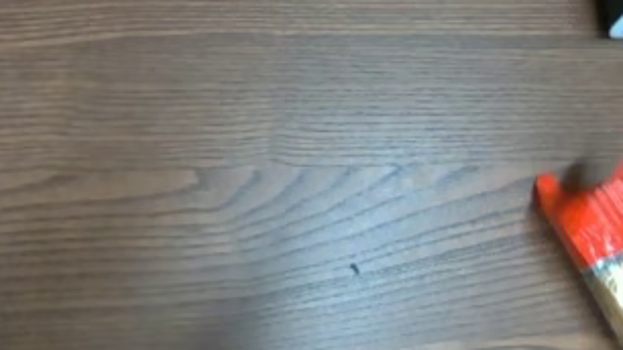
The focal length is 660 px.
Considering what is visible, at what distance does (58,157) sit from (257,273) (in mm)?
142

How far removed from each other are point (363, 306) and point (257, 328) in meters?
0.070

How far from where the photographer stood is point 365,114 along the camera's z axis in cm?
44.8

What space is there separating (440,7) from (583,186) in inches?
6.34

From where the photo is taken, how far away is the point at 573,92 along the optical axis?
469mm

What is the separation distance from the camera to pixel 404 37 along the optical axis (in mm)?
460

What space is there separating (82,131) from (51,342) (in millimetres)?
131

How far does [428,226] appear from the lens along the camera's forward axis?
0.441 m

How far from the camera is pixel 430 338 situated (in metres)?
0.429

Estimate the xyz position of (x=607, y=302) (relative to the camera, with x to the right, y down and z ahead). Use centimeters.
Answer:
(19.3, 8.3, 41.3)

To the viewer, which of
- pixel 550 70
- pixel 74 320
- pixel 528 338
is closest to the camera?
pixel 74 320

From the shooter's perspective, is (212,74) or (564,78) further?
(564,78)

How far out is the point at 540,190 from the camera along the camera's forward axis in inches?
17.68

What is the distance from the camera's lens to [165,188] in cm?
42.6

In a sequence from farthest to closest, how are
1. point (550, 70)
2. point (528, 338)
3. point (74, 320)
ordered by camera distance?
1. point (550, 70)
2. point (528, 338)
3. point (74, 320)

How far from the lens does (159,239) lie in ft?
1.377

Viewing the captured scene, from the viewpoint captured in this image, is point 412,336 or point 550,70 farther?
point 550,70

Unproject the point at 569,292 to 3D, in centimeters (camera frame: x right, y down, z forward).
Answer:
(18.0, 8.1, 44.5)

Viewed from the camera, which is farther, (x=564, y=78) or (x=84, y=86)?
(x=564, y=78)

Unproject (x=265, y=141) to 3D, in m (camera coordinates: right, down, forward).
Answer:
(-0.029, -0.021, 0.438)

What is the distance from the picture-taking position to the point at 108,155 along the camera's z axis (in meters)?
0.425

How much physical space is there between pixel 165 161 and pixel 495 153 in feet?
0.725

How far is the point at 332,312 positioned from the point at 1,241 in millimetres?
208
